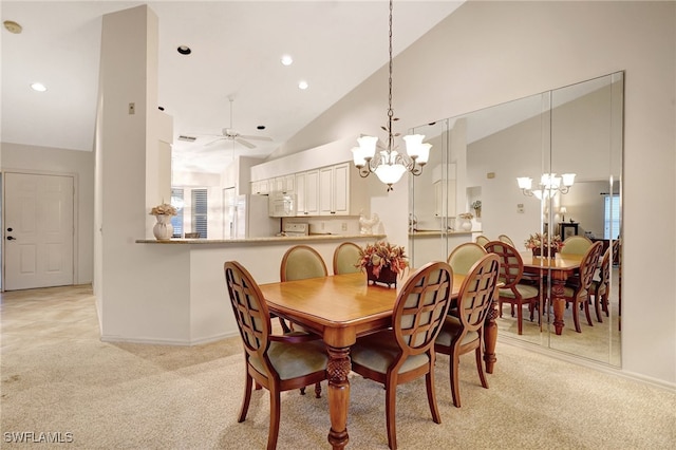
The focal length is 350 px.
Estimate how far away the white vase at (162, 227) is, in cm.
323.8
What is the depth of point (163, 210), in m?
3.21
